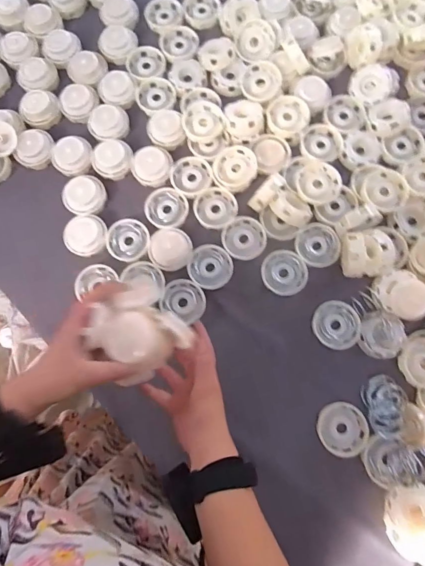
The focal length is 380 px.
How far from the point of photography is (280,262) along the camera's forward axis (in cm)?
53.4

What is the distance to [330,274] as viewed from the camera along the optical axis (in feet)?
1.74

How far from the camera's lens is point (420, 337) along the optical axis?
0.50m

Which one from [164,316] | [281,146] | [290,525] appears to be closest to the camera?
[164,316]

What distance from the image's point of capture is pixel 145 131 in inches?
22.83

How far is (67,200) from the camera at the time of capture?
1.792ft

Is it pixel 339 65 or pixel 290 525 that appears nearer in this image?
pixel 290 525

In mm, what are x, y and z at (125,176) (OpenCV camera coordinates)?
(-131, -162, 573)

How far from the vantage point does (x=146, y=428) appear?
20.78 inches

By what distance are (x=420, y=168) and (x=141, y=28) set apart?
494 mm

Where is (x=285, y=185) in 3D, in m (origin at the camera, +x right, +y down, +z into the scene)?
(0.103, -0.139, 0.537)

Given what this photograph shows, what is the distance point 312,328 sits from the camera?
52.6 cm

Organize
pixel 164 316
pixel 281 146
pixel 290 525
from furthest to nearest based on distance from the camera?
pixel 281 146
pixel 290 525
pixel 164 316

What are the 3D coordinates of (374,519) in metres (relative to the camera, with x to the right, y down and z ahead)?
(0.191, 0.279, 0.467)

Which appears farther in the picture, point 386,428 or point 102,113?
point 102,113

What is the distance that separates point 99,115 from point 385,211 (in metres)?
0.43

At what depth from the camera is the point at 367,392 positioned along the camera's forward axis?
49.4cm

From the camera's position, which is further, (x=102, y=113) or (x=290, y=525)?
(x=102, y=113)

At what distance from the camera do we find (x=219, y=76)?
0.59 meters

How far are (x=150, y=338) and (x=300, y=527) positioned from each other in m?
0.31

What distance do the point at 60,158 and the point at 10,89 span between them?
6.59 inches

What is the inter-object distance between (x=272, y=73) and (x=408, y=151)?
233mm

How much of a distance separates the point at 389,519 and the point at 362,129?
511mm
